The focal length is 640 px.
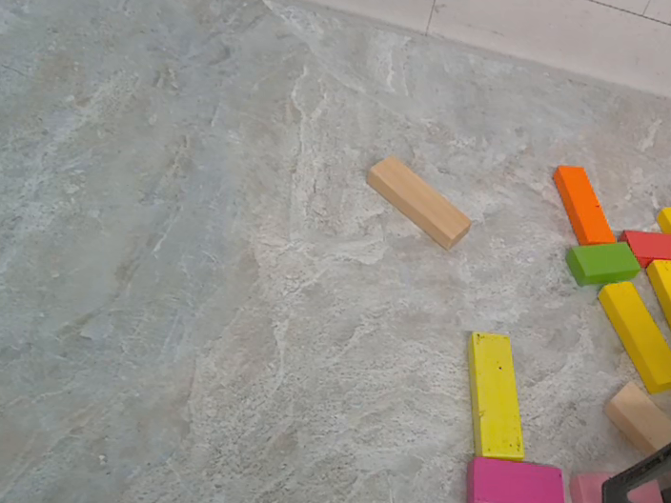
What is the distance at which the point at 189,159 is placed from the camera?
504 millimetres

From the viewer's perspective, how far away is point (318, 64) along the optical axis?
1.947ft

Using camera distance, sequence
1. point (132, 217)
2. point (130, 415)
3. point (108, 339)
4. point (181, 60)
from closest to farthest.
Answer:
1. point (130, 415)
2. point (108, 339)
3. point (132, 217)
4. point (181, 60)

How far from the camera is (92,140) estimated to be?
1.647 ft

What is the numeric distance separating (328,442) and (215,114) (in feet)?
0.870

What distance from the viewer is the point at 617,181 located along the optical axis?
0.563 meters

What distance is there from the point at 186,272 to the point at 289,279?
0.062 metres

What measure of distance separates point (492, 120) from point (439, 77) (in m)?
0.067

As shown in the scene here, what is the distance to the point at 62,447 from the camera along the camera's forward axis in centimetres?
37.4

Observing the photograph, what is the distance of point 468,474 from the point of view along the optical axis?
1.232ft

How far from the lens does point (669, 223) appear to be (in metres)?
0.527

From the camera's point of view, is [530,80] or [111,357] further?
[530,80]

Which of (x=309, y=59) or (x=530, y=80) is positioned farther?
(x=530, y=80)

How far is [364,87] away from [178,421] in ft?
1.044

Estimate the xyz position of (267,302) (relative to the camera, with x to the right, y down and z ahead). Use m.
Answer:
(-0.039, 0.031, 0.438)

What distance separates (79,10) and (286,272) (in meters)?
0.285

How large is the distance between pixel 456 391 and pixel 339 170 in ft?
0.634

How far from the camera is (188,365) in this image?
408mm

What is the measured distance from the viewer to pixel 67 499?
35.9 centimetres

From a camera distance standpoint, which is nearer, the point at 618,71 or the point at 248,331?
the point at 248,331

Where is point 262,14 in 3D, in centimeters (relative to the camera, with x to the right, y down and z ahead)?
(-5.9, -20.2, 62.2)

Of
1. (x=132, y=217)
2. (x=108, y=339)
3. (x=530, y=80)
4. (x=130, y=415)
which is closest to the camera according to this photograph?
(x=130, y=415)

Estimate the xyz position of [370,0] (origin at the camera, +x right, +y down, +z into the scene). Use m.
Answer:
(0.040, -0.243, 0.676)
